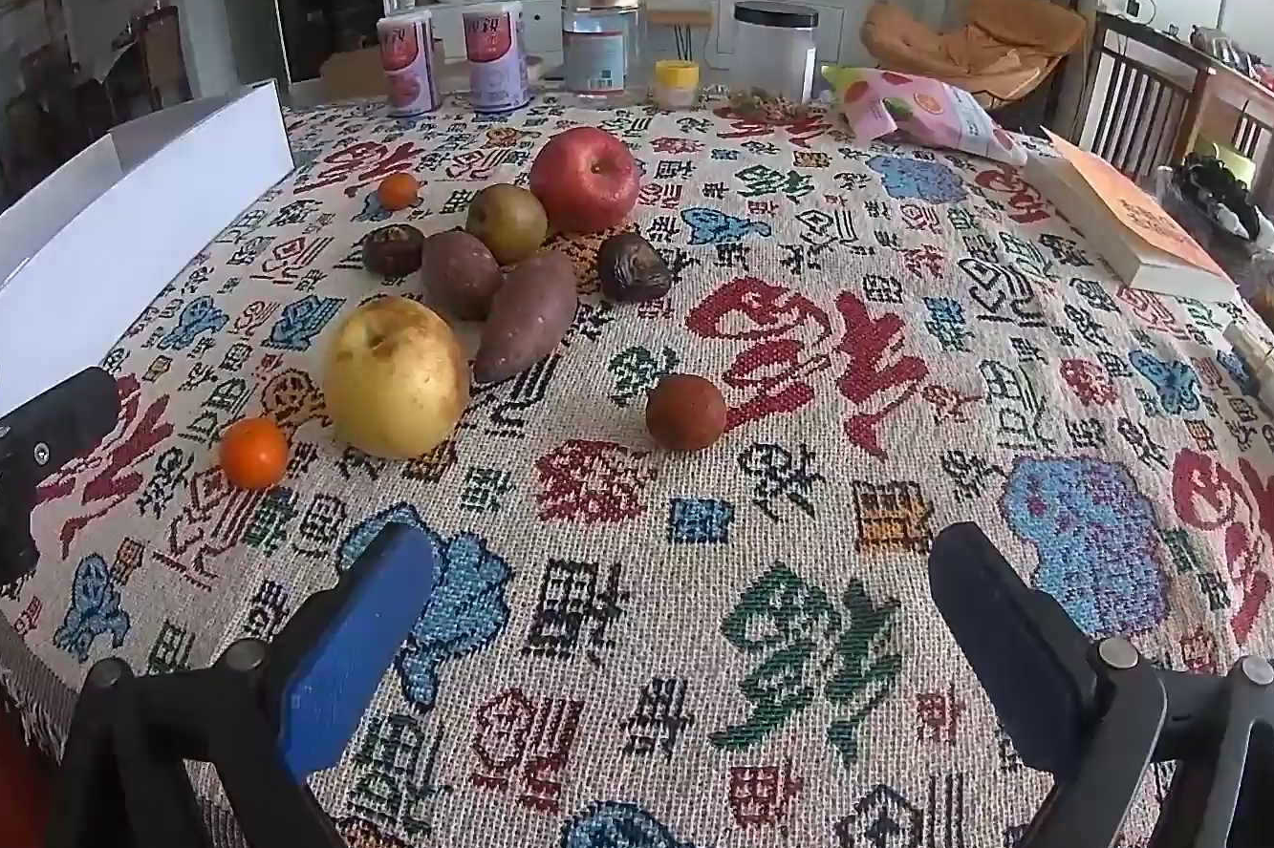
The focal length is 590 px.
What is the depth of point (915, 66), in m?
1.68
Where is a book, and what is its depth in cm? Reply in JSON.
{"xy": [1137, 231], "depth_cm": 33.9}
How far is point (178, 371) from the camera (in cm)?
26.1
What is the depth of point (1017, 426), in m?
0.24
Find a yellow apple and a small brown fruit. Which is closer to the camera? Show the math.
Yellow apple: at (394, 376), depth ≈ 20.0 cm
Small brown fruit: at (685, 413), depth ≈ 22.3 cm
Compare the depths: 20.0 < 22.3
Answer: yellow apple
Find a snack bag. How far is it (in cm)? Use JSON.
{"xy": [932, 112], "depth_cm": 49.2}
